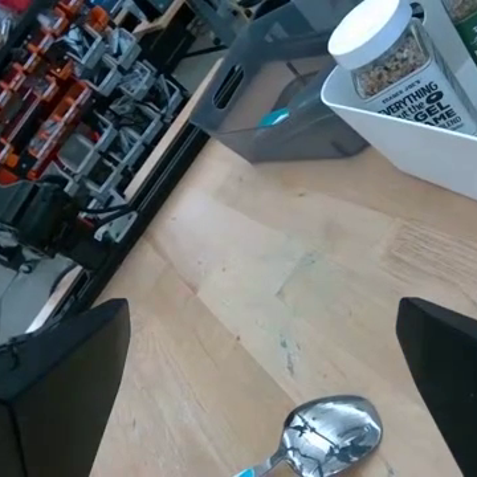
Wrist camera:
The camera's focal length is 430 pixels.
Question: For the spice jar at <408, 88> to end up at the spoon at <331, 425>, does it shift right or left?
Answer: left

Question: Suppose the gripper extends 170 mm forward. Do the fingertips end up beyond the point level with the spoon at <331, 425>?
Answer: Yes

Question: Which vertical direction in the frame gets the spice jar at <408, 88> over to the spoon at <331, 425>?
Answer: down

